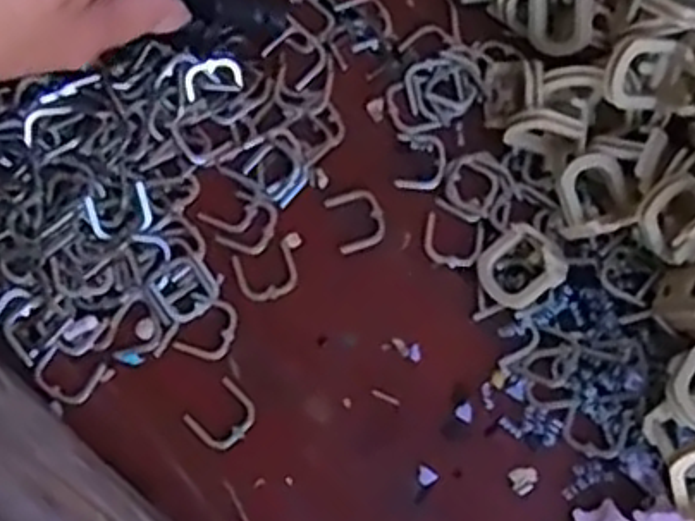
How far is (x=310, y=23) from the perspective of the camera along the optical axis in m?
0.334

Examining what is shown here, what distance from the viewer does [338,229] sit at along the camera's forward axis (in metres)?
0.317

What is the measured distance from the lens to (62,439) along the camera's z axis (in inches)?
11.14

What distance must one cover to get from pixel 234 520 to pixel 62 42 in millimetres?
144

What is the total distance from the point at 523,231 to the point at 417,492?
3.37 inches

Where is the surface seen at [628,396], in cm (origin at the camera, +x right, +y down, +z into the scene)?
(8.4, 4.0, 29.4)

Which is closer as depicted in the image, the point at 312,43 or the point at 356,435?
the point at 356,435

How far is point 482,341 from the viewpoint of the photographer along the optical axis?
1.009ft

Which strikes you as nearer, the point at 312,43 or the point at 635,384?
the point at 635,384

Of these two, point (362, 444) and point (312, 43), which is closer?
point (362, 444)

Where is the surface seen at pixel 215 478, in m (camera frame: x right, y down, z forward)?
(-0.039, 0.065, 0.295)

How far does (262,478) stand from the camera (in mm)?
295

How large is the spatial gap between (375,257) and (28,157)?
11.3cm

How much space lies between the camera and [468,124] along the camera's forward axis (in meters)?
0.325

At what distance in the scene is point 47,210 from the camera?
308mm

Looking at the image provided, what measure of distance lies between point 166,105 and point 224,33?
3.3cm

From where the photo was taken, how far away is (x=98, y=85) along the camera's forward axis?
1.032 ft

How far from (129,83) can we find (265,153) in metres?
0.048

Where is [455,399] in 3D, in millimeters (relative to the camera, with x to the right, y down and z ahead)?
(33, 43, 302)

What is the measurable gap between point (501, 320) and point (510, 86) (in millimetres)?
76

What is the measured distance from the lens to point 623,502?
0.290 metres
